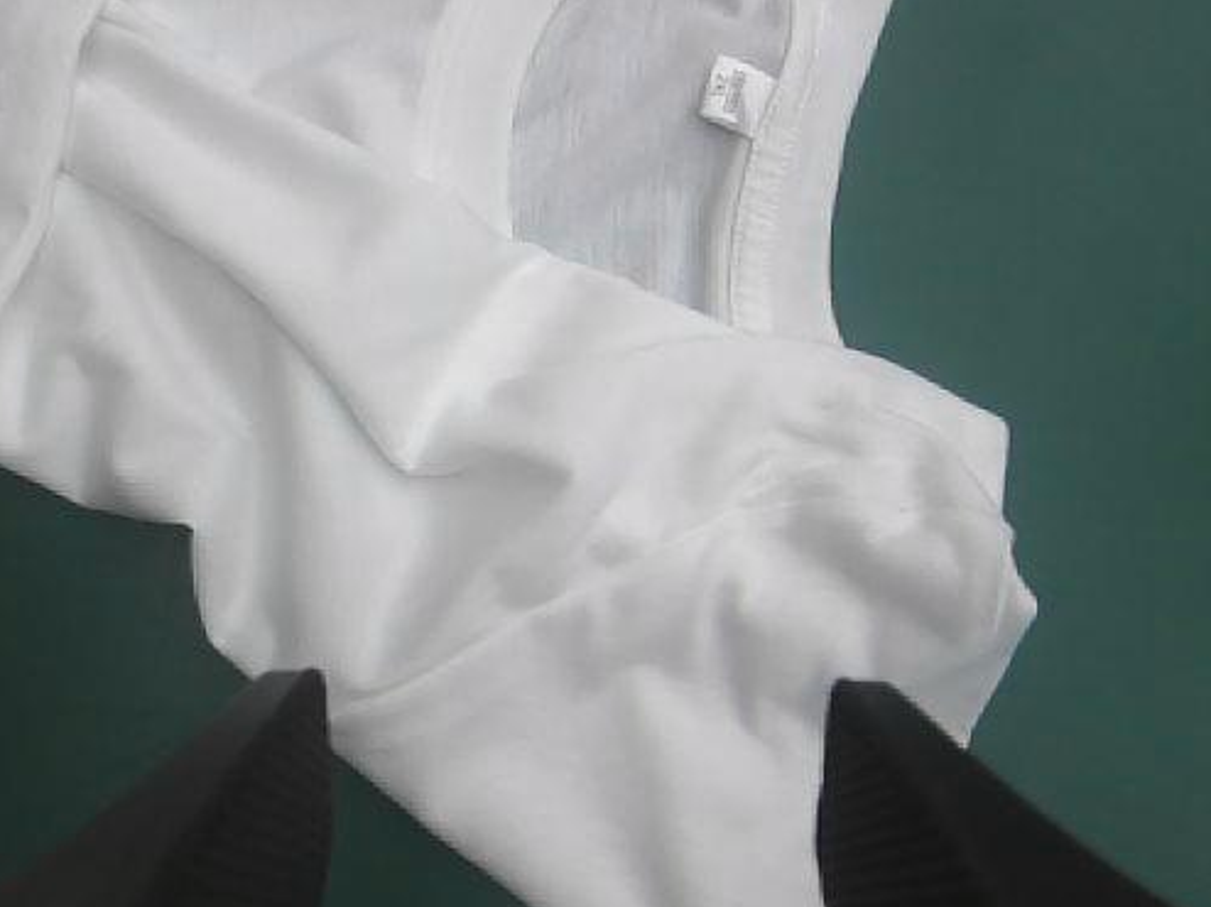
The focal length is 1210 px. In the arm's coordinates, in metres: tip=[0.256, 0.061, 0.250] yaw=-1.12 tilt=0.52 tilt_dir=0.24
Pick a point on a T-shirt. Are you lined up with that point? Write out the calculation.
T-shirt: at (329, 241)
Where the gripper would land: (480, 675)
Gap right in the image: about -0.040 m
Gap up in the image: about 0.103 m
Image right, in the arm's axes = (cos(yaw), sin(yaw)) = (cos(-1.12), sin(-1.12)) = (0.436, -0.900)
Image up, in the arm's axes = (-sin(yaw), cos(yaw)) = (0.900, 0.436)
Move = gap right * image right + gap up * image up = -0.040 * (0.436, -0.900) + 0.103 * (0.900, 0.436) = (0.075, 0.081) m
Target = tip + move = (0.256, 0.061) + (0.075, 0.081) = (0.331, 0.142) m
Length of the move = sqrt(0.075^2 + 0.081^2) = 0.110 m
Lined up (within 0.02 m)? 0.110 >= 0.02, so no
